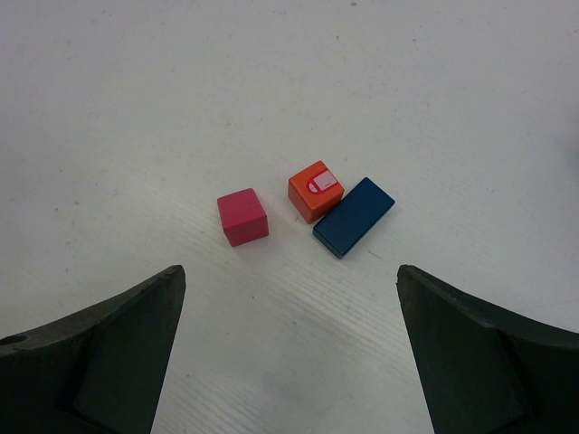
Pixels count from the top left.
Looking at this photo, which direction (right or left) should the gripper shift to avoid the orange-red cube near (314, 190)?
left
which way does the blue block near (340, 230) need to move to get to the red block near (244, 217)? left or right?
left
